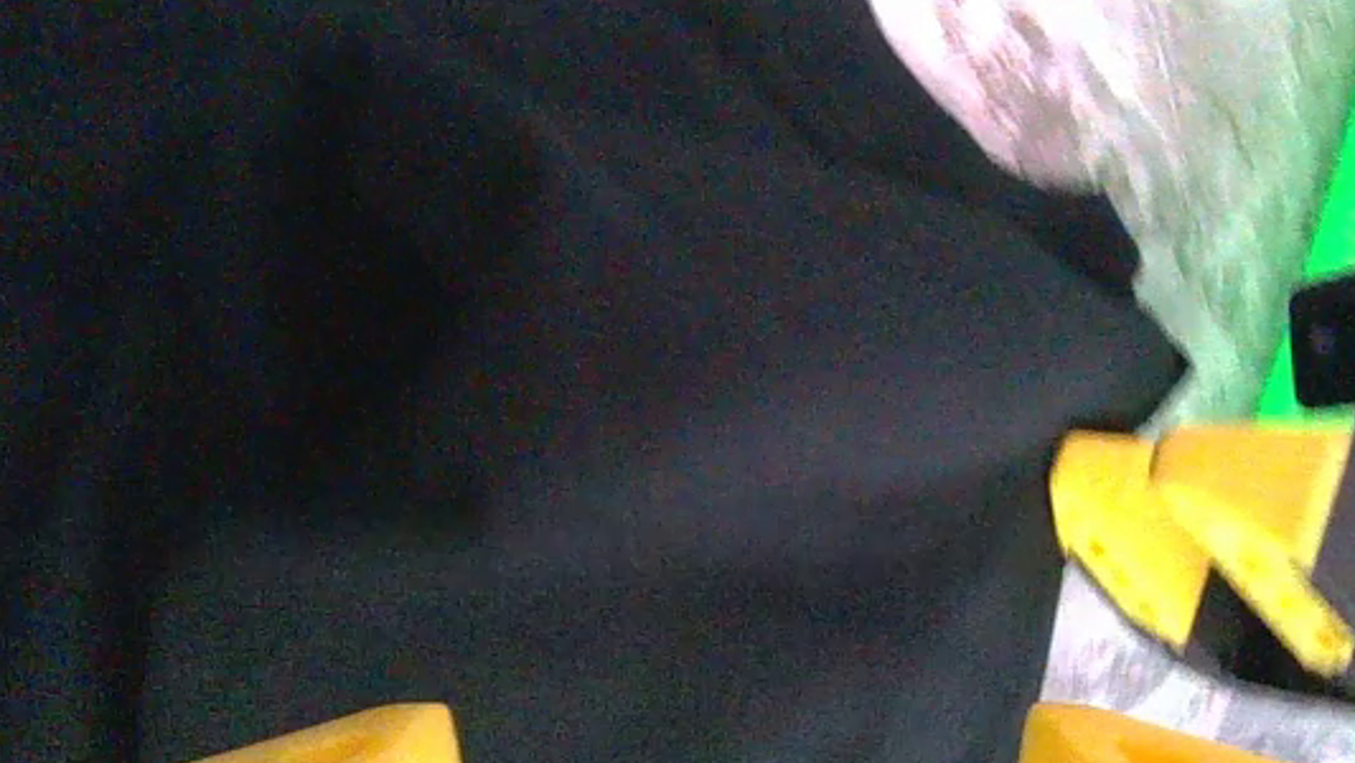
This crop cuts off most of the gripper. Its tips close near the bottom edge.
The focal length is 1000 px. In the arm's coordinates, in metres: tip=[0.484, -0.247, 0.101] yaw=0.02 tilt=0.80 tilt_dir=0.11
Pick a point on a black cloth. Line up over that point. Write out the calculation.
Black cloth: pixel (527, 334)
Going straight down, the gripper lands at: (408, 527)
Offset right in the image ≈ 0.021 m
Offset up in the image ≈ 0.022 m
Image right, in the arm's axes = (cos(yaw), sin(yaw)) = (cos(0.02), sin(0.02)) = (1.000, 0.020)
Image up, in the arm's axes = (-sin(yaw), cos(yaw)) = (-0.020, 1.000)
Move = offset right * image right + offset up * image up = 0.021 * (1.000, 0.020) + 0.022 * (-0.020, 1.000) = (0.021, 0.022) m
Goal = tip + move = (0.484, -0.247) + (0.021, 0.022) = (0.505, -0.225) m
Length of the move = sqrt(0.021^2 + 0.022^2) = 0.030 m
Lined up before the move (within 0.02 m)? 0.030 >= 0.02, so no
